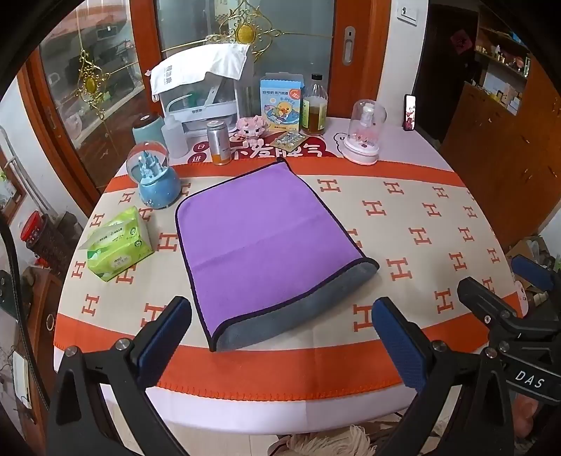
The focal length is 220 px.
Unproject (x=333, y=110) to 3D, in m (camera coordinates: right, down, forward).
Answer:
(0.214, -0.496, 0.717)

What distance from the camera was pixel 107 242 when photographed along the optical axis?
1.001 ft

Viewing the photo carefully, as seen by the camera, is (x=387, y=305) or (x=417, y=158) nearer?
(x=387, y=305)

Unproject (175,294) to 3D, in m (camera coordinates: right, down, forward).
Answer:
(-0.174, 0.095, 0.323)

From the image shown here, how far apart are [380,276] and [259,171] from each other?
0.347 m

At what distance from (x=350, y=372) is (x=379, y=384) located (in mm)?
52

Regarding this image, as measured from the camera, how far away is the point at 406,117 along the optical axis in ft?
2.150

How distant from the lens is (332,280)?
32.4 centimetres

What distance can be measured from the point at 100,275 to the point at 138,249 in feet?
0.342

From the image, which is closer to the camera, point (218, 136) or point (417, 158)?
point (218, 136)

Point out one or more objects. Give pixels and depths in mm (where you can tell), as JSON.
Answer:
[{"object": "purple towel", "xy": [261, 239], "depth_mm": 384}, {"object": "green tissue pack", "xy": [117, 244], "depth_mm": 309}, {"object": "pink glass dome", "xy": [365, 137]}, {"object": "blue snow globe", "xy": [154, 175], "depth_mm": 387}]

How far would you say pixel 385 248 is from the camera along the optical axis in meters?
0.377

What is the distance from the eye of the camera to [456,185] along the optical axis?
0.508 metres

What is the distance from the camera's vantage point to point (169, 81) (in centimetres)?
43.2

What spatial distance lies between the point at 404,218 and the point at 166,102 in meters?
0.726

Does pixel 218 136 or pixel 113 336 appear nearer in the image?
pixel 113 336

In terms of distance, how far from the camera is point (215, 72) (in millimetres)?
422

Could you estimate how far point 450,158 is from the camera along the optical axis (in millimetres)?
1619
